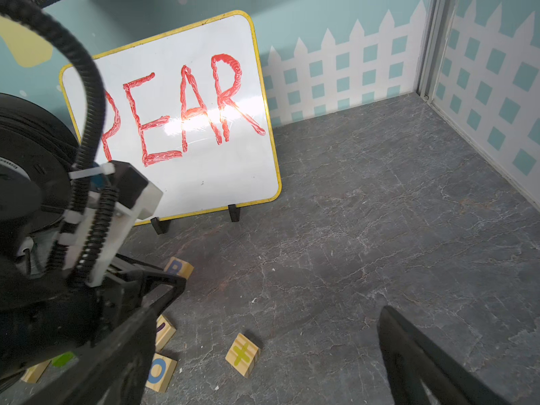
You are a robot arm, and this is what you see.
<question>What's the straight distance from the surface at (507, 183) over to the surface at (360, 38)? In mm, please. A rough figure will do.</question>
<answer>375 mm</answer>
<question>I want to know how far the surface at (366, 263) is from the surface at (327, 63). In mm, please. A rough figure will do.</question>
<answer>433 mm</answer>
<question>So how far away from us is the surface at (366, 263) in this picture? In mm, please. A rough figure will do.</question>
<answer>309 mm</answer>
<question>What distance is the surface at (306, 207) from the camera at? In mm, please. A rough figure will do.</question>
<answer>394 mm</answer>
<question>the camera and the surface at (327, 63) less than 300 mm apart? (yes/no)</question>
<answer>No</answer>
